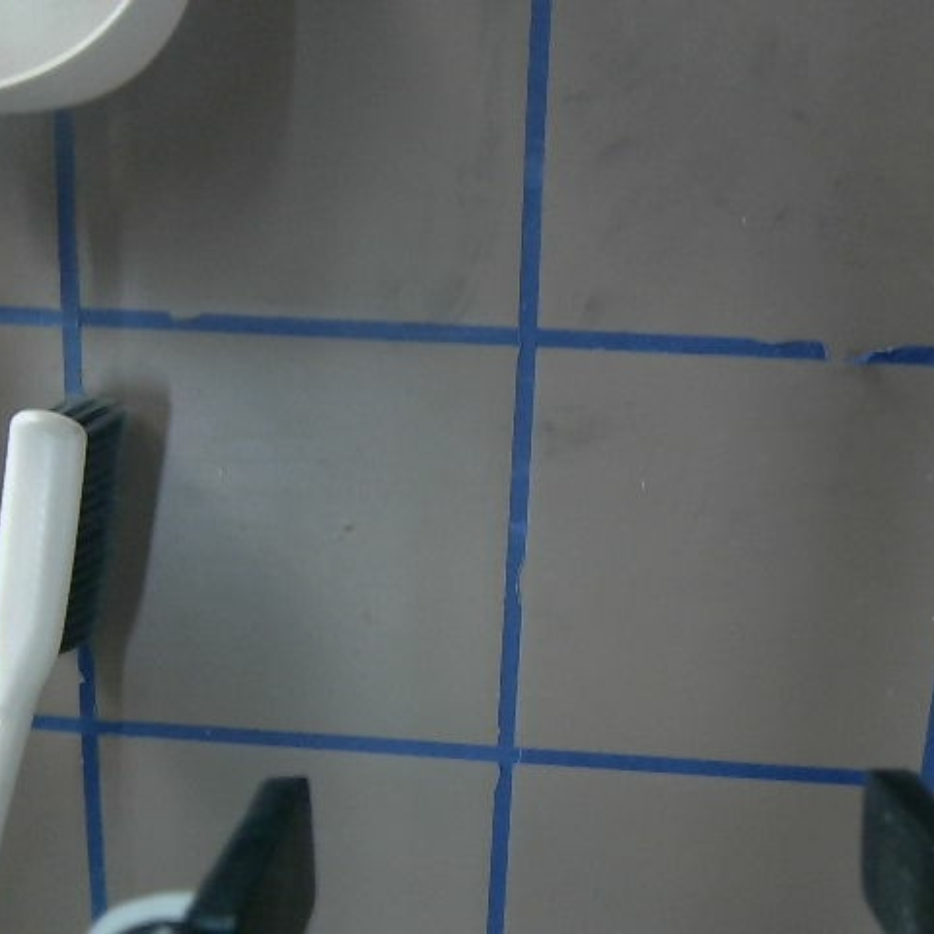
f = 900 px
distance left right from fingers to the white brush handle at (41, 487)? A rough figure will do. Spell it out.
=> Left: twenty-four centimetres
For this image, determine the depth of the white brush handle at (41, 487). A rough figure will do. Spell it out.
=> Forty-four centimetres
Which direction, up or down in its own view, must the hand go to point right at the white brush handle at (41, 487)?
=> Up
